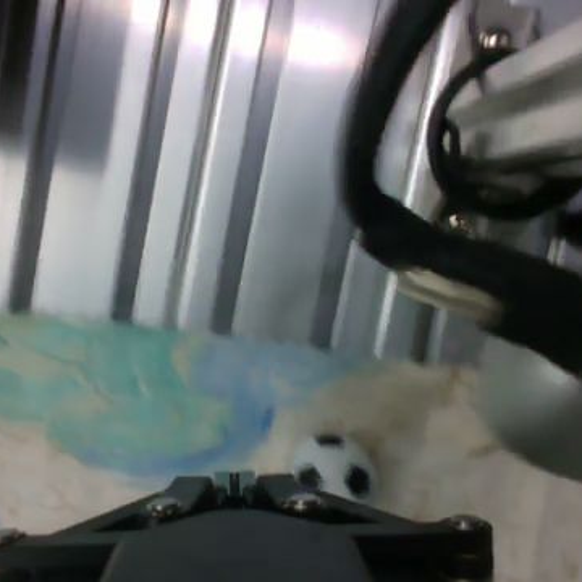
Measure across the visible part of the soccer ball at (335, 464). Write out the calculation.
Actual span ≈ 3.0 cm
Edges: (296, 454), (376, 476)
Span in the image = √((376 - 296)² + (476 - 454)²) = 83 px
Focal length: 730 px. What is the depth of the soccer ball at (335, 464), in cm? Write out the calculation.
Distance from the camera = focal length × actual span / span in the image = 730 × 3.0 / 83 = 26.4 cm
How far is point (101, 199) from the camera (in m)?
0.280
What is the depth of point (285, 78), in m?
0.276
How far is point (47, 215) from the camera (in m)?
0.281
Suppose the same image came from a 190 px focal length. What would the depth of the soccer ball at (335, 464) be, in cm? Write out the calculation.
Distance from the camera = focal length × actual span / span in the image = 190 × 3.0 / 83 = 6.9 cm
